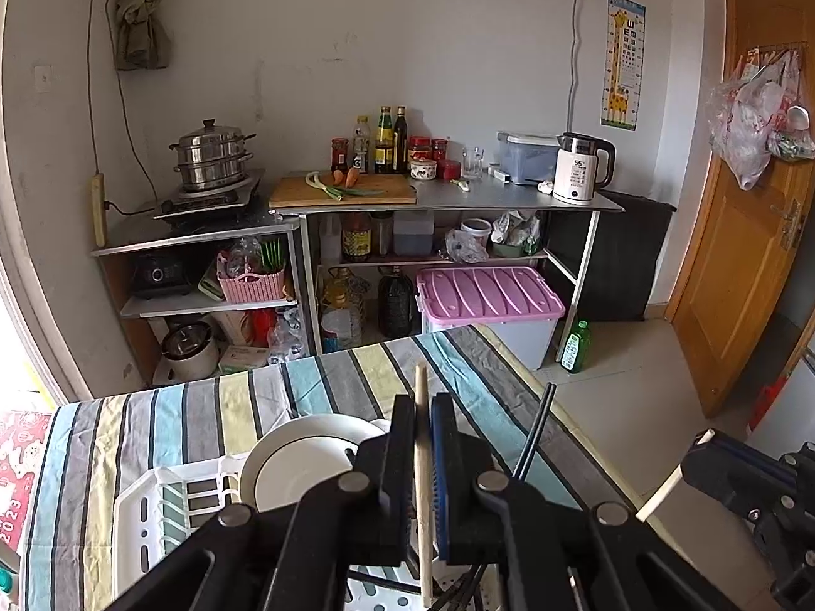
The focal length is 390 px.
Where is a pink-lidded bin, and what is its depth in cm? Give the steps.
Position in the image: (518, 305)
Endpoints: (416, 277), (554, 327)
Size in pixels = sqrt((554 - 416)**2 + (327 - 277)**2) = 147 px
Physical size ~ 57.5 cm
Depth = focal length * physical size / size in pixels = 390 * 57.5 / 147 = 152.6 cm
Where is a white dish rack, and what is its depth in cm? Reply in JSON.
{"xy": [155, 515], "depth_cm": 30.2}
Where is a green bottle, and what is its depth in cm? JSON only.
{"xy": [577, 342], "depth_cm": 150.2}
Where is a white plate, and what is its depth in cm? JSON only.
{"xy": [302, 453], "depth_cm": 33.5}
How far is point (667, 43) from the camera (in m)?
1.32
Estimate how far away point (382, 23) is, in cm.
117.6
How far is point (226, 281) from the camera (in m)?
1.12
